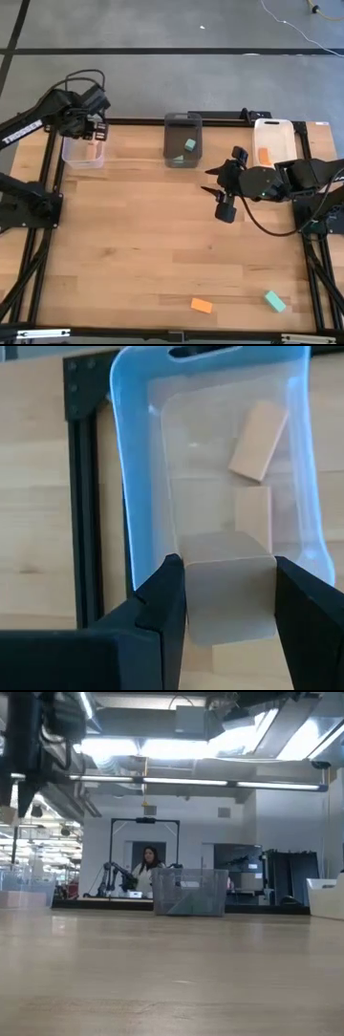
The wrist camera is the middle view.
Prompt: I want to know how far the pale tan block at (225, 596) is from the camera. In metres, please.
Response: About 0.099 metres

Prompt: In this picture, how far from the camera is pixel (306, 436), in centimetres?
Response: About 27.2 centimetres

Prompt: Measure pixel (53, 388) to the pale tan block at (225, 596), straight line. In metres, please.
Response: About 0.332 metres

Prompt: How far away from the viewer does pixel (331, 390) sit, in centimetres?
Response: About 26.6 centimetres

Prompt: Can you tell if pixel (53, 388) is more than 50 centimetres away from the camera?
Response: No

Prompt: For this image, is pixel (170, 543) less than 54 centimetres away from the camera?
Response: Yes

